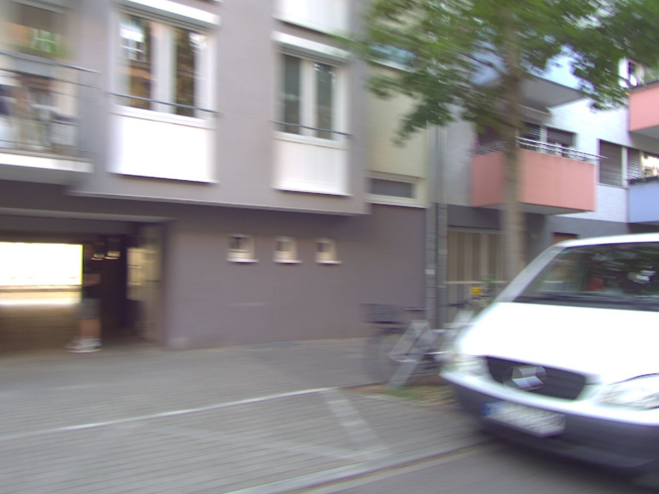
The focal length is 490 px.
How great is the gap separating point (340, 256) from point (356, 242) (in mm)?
464

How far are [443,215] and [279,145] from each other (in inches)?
179

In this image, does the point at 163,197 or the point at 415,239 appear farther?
the point at 415,239

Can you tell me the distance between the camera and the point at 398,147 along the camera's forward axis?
10567mm

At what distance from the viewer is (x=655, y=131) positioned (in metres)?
16.6

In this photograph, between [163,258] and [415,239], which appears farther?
[415,239]

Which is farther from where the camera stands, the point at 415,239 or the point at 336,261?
the point at 415,239

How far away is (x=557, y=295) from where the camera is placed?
14.1ft

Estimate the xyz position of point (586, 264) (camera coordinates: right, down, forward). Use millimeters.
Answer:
(2767, 191, 5541)

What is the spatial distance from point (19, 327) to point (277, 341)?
5573 millimetres

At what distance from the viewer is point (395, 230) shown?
10.4 metres

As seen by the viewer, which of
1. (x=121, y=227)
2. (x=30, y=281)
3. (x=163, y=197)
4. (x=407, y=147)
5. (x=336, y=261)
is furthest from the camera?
(x=30, y=281)

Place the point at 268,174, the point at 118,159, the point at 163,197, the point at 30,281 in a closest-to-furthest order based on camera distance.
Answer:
the point at 118,159 → the point at 163,197 → the point at 268,174 → the point at 30,281

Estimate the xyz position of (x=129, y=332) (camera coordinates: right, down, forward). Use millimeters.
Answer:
(-3953, 1617, 9408)

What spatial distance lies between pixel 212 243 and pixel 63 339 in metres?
3.16

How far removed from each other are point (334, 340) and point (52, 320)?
6.82m

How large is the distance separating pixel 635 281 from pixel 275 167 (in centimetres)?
542

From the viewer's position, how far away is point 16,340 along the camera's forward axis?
8176 millimetres

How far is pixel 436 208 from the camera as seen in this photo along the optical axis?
36.8 ft

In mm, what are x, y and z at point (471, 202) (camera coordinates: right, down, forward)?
(3239, -976, 11656)

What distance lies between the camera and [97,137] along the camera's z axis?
6.66 meters

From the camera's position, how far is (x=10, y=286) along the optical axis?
23.9m

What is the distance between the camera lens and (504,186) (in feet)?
22.3
